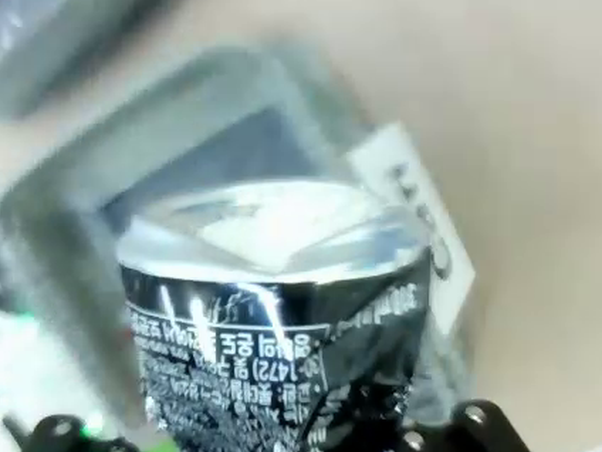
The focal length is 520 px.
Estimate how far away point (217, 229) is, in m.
0.099
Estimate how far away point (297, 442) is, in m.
0.091
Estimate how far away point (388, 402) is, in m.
0.098
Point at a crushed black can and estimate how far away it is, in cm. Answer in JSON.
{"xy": [278, 293], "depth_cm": 8.5}
